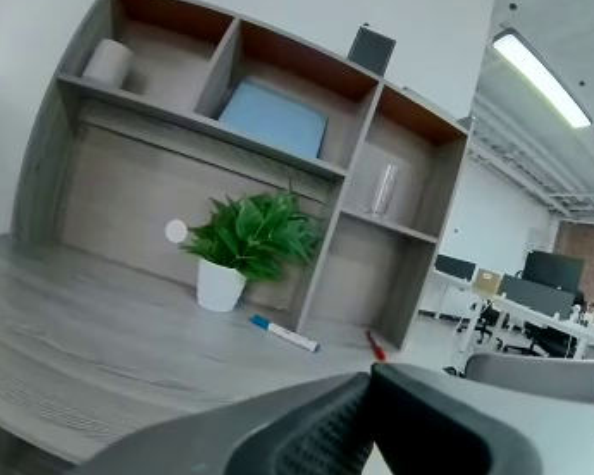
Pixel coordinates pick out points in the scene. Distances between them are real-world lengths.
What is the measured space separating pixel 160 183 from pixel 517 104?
3.19 meters

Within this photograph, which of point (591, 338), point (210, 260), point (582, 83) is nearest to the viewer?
point (210, 260)

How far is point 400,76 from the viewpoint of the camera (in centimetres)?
59.3

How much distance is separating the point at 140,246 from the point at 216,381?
393 mm

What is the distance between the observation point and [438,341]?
102.69 inches

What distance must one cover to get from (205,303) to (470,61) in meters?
0.99

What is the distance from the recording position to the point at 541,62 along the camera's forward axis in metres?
1.02

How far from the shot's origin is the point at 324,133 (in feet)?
1.90

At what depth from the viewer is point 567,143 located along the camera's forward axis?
193.9cm

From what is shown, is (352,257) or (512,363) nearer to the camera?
(512,363)

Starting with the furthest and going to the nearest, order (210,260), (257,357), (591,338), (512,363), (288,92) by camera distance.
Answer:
(591,338)
(288,92)
(210,260)
(257,357)
(512,363)

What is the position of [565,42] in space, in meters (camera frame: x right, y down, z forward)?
(1.905, -1.538, 0.993)

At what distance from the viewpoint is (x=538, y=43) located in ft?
3.88

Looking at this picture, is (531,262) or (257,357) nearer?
(257,357)

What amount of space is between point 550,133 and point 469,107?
9.417 feet

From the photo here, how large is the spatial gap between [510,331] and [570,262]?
2176mm

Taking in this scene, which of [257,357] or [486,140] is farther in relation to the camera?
[486,140]

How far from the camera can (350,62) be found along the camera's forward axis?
444mm

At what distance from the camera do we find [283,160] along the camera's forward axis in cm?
53.6

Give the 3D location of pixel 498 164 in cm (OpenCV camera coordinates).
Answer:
(294.6, -112.8, 303.7)

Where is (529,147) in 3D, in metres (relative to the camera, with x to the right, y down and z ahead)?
(2.937, -1.215, 2.396)

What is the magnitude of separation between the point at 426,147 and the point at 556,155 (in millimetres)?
3540

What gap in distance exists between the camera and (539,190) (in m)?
3.09
